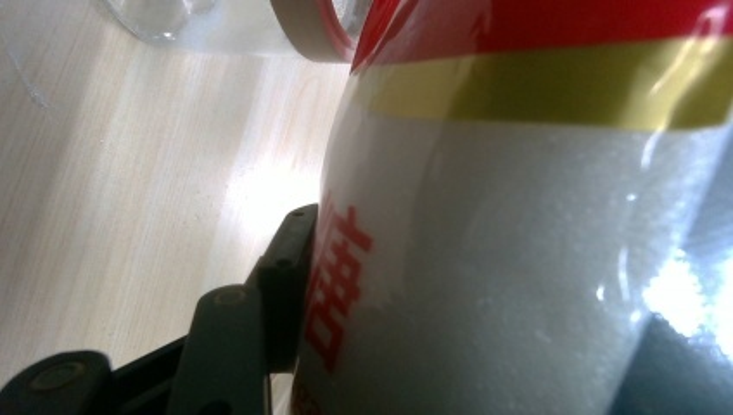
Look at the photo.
<question>Length of the straight line joining pixel (590, 82) and the point located at (519, 241)?</question>
<answer>Roughly 0.9 inches in a straight line.</answer>
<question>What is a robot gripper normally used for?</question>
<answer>It is used for grasping and moving objects.</answer>
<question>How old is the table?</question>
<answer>The photo can't show how old the table is.</answer>
<question>am i right that the point located at (519, 241) is further from camera than pixel (312, 113)
Write 1 for yes and 0 for no.</question>
<answer>0</answer>
<question>For my depth test, please say which of pixel (550, 151) and pixel (130, 113) is the farther object.</question>
<answer>pixel (130, 113)</answer>
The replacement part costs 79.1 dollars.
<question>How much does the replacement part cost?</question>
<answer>The replacement part costs 79.1 dollars.</answer>
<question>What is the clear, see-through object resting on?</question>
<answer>A light wood-grain surface</answer>
